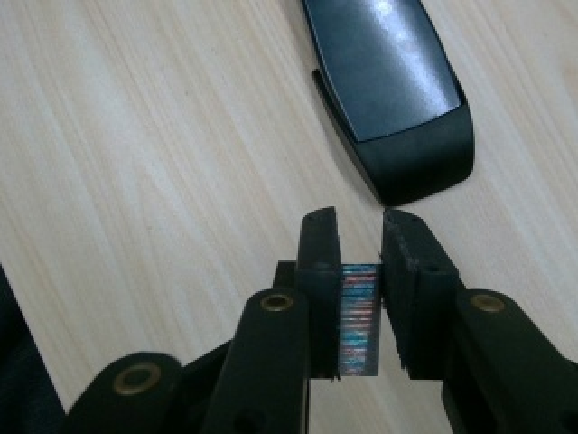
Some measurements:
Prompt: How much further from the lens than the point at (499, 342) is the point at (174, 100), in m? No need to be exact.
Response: Roughly 0.11m

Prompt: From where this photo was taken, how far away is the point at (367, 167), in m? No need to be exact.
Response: Roughly 0.14m

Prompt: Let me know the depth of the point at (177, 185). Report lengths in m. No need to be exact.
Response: Roughly 0.16m

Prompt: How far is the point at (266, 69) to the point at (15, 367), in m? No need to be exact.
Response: Roughly 0.16m

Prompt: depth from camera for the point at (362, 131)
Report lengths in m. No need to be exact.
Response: Roughly 0.14m

